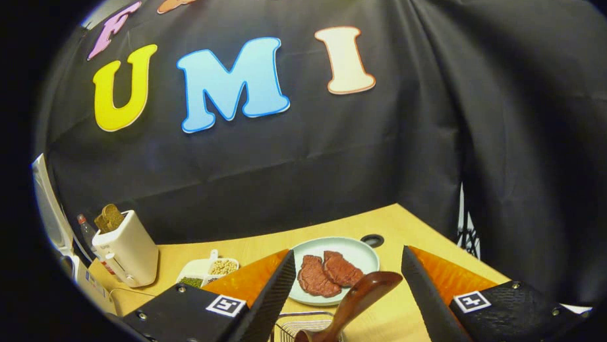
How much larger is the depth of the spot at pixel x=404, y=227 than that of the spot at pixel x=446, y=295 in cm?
36.5
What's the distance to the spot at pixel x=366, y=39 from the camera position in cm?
55.9
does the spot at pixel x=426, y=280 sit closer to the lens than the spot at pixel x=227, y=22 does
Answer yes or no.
yes
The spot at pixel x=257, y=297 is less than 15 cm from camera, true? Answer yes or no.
yes
